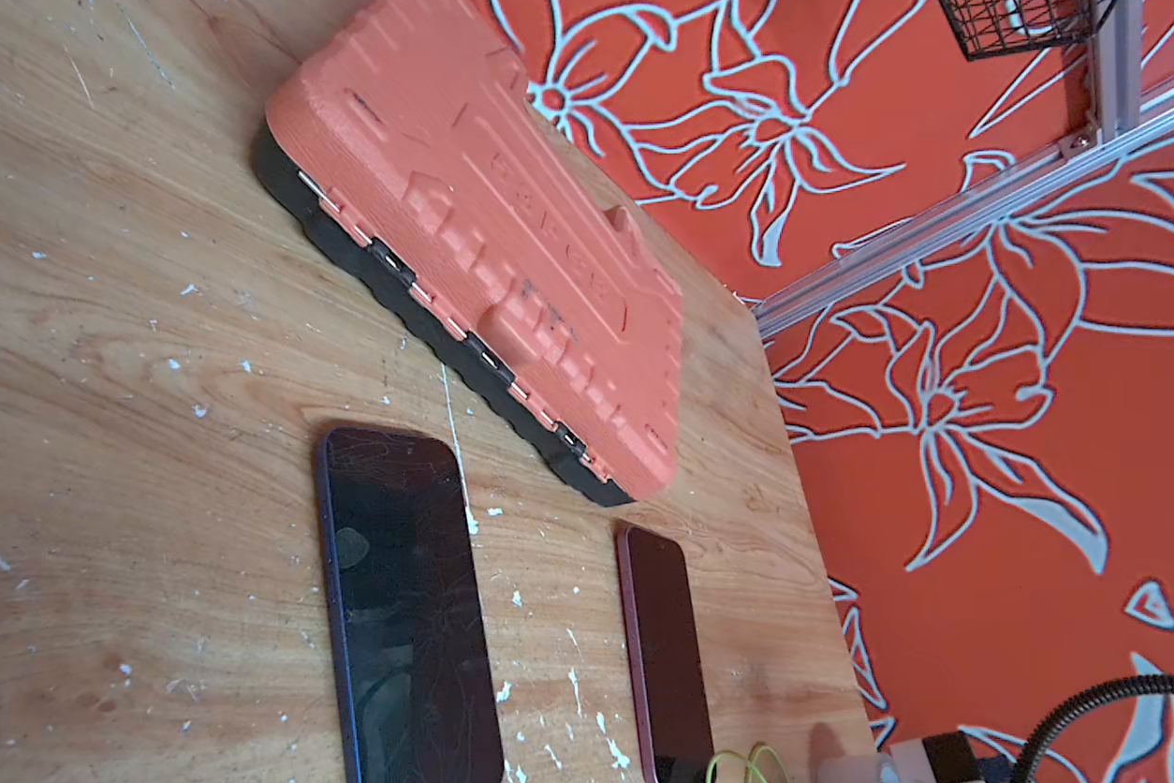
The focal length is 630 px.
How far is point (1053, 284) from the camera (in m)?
0.690
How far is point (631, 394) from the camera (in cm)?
35.4
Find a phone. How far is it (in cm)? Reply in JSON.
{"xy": [411, 653], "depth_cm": 25.4}
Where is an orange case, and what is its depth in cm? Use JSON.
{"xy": [399, 119], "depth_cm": 27.3}
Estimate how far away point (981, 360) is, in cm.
72.2
